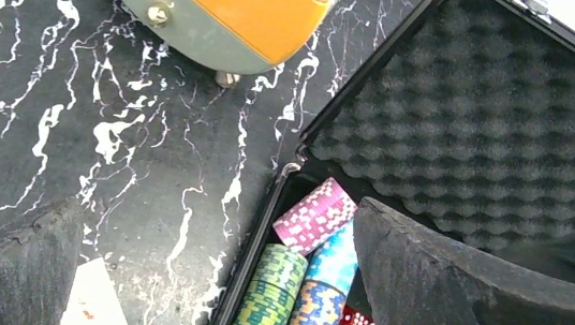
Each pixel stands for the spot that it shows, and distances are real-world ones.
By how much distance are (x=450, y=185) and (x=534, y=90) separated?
11.2cm

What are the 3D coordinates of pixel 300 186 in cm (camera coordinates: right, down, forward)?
(1.1, 2.1, 43.2)

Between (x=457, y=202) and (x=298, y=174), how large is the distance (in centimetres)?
14.7

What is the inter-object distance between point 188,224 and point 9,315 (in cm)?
31.8

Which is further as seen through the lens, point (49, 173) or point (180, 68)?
point (180, 68)

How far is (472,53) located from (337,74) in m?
0.21

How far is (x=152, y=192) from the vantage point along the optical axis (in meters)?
0.40

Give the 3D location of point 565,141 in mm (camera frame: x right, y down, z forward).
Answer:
(208, -17, 379)

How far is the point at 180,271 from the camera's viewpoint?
0.39 meters

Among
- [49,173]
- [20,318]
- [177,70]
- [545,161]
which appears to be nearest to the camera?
[20,318]

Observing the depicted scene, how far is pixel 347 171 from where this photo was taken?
443 mm

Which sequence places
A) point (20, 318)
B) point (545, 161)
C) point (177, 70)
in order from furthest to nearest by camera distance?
point (177, 70) → point (545, 161) → point (20, 318)

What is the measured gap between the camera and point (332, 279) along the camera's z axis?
0.40m

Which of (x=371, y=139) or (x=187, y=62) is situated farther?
(x=187, y=62)

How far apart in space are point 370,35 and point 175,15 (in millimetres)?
270

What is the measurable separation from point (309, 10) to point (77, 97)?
0.22 meters

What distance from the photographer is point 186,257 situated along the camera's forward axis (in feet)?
1.30

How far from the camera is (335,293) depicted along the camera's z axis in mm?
393

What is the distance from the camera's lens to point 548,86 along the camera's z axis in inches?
13.77

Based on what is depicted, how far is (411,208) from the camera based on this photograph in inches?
18.16

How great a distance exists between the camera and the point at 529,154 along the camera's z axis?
395 mm

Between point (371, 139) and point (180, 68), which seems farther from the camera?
point (180, 68)

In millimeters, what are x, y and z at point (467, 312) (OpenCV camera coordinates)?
(31, 26, 86)
